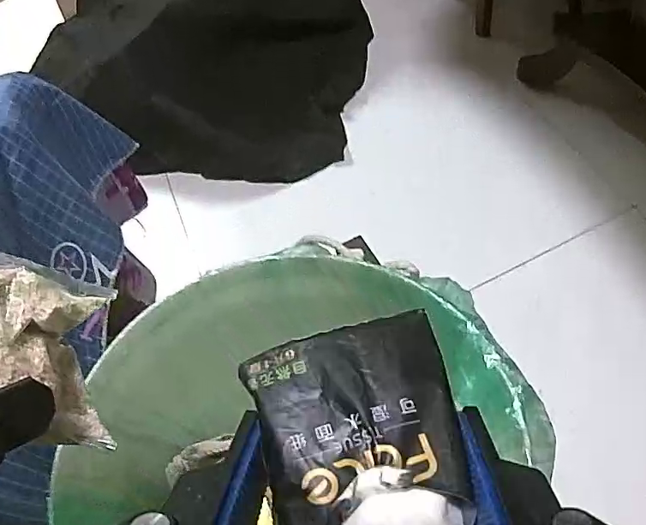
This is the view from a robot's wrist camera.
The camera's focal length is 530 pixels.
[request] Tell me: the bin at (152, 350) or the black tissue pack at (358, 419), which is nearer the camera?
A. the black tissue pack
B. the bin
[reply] A. the black tissue pack
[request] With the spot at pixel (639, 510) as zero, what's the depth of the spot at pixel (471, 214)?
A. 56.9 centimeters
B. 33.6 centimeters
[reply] B. 33.6 centimeters
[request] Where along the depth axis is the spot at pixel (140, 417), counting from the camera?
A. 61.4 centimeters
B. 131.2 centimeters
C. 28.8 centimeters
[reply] C. 28.8 centimeters
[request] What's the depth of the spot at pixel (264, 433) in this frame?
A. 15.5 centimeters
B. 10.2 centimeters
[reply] B. 10.2 centimeters
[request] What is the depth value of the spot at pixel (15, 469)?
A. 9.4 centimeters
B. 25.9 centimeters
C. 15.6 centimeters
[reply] B. 25.9 centimeters
